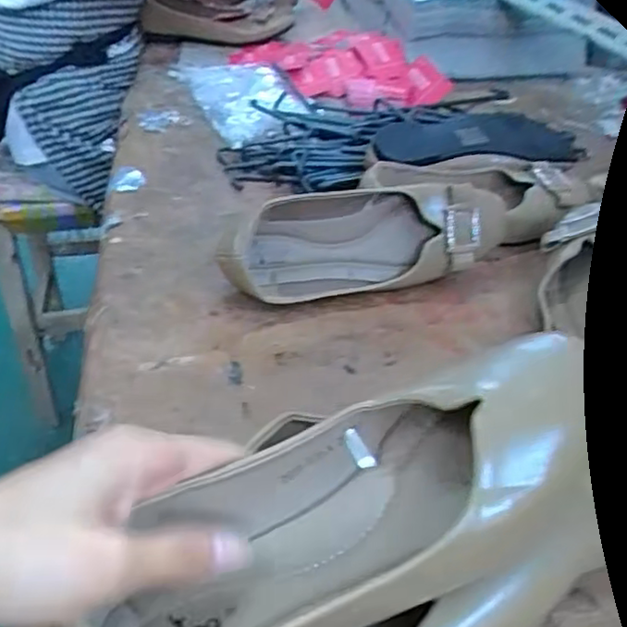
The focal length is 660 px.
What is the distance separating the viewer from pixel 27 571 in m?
0.20

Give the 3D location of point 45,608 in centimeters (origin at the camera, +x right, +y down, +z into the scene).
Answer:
(-8.4, 9.2, 20.6)

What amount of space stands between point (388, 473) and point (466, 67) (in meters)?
0.78

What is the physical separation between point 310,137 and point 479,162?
19.5 cm

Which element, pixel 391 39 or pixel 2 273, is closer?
pixel 391 39

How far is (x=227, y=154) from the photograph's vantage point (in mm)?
723

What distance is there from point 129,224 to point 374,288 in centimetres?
24.9

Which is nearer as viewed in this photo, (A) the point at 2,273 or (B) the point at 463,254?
(B) the point at 463,254

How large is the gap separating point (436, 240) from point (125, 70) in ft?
2.07

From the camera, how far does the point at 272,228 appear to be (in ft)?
1.77

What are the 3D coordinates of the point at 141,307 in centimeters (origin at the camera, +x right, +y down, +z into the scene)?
(-13.9, -0.5, 52.8)

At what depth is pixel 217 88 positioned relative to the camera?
826mm

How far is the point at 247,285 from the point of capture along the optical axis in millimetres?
516

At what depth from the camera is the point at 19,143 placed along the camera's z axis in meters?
0.99

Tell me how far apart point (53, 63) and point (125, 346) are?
2.072 ft

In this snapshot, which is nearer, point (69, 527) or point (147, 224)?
point (69, 527)

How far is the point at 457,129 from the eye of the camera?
654 millimetres

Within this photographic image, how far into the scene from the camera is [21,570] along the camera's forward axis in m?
0.20

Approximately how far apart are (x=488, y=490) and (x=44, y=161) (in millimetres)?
940

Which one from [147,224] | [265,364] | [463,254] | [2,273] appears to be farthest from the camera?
[2,273]

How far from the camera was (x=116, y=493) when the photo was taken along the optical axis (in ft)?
0.75

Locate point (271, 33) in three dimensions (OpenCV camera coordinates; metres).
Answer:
(-0.063, -0.419, 0.981)

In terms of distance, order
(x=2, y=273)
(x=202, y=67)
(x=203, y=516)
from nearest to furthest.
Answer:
(x=203, y=516) < (x=202, y=67) < (x=2, y=273)
